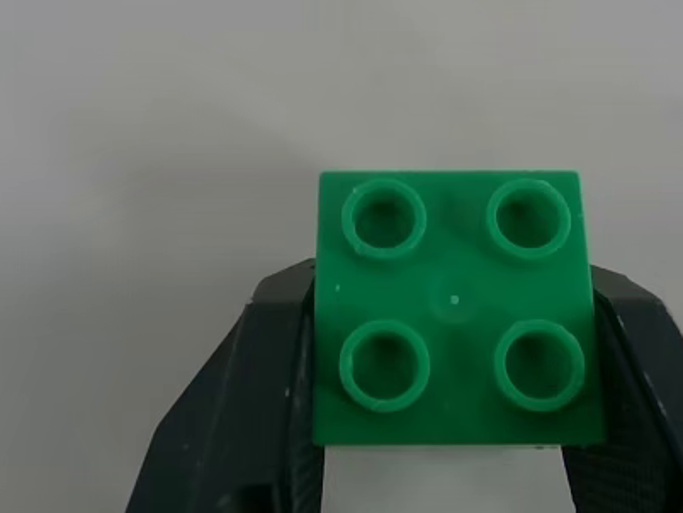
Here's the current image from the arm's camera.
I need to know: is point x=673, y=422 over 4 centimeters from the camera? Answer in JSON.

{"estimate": true}

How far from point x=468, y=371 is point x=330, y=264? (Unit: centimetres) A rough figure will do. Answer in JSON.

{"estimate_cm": 2}

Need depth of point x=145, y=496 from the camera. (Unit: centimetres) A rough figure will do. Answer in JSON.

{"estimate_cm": 6}

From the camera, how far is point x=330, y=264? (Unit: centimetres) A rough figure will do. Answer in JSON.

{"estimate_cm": 8}

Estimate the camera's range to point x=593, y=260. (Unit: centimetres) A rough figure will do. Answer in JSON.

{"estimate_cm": 11}

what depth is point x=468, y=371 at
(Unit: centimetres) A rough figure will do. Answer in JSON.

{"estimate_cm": 8}

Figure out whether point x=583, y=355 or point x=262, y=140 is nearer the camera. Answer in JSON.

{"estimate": "point x=583, y=355"}

